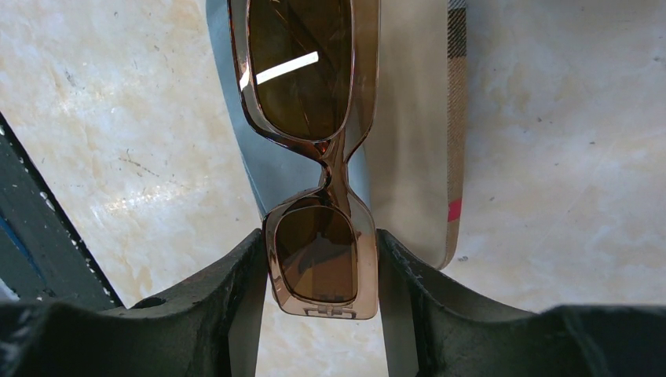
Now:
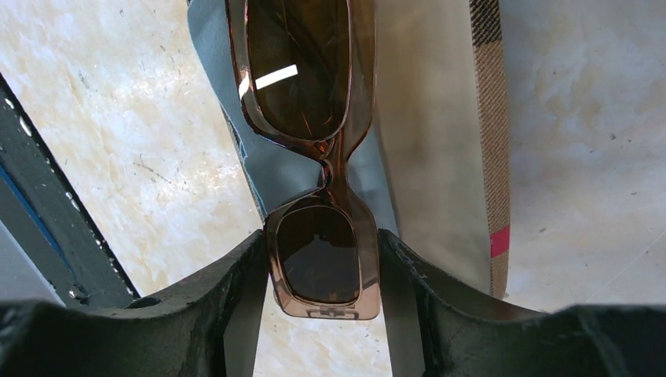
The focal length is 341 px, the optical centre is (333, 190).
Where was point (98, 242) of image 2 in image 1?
[74, 242]
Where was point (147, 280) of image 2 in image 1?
[127, 278]
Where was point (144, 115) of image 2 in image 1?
[134, 111]
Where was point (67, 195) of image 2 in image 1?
[42, 195]
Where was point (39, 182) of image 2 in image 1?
[9, 183]
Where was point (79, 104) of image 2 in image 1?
[63, 101]
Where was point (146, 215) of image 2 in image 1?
[130, 210]
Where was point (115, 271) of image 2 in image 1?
[92, 271]
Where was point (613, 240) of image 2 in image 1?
[545, 203]
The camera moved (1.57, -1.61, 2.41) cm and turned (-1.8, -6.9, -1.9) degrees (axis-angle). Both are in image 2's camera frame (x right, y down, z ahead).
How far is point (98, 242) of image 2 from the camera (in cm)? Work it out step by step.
In image 1: (74, 242)
Lens distortion: small
With the camera's turn undone = (74, 242) rotated by (1.8, 6.9, 1.9) degrees = (133, 220)
Parallax in x = 133 - 98 = 35 px
Pixels from centre = 133 - 333 = -200 px
Depth = (focal length · move right - pixels from centre · move ahead) / parallax = (341 · 1.57 - (-200) · 2.41) / 35 = (535.37 - (-482)) / 35 = 1017.37 / 35 = 29.1 cm
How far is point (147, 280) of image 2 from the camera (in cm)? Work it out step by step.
In image 1: (127, 278)
Lens distortion: small
With the camera's turn undone = (127, 278) rotated by (1.8, 6.9, 1.9) degrees = (178, 256)
Parallax in x = 178 - 147 = 31 px
Pixels from centre = 178 - 333 = -155 px
Depth = (focal length · move right - pixels from centre · move ahead) / parallax = (341 · 1.57 - (-155) · 2.41) / 31 = (535.37 - (-373.55)) / 31 = 908.92 / 31 = 29.3 cm
